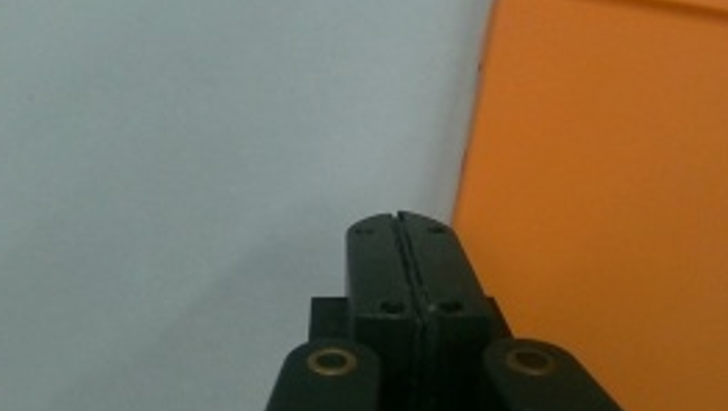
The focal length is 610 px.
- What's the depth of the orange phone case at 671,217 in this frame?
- 12.2 centimeters.
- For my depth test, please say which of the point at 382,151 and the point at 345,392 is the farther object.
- The point at 382,151.
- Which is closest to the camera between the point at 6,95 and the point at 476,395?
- The point at 476,395.
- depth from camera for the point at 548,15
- 13.7 centimeters.
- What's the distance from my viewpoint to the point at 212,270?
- 12.2 centimeters.
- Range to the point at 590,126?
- 12.8 centimeters.
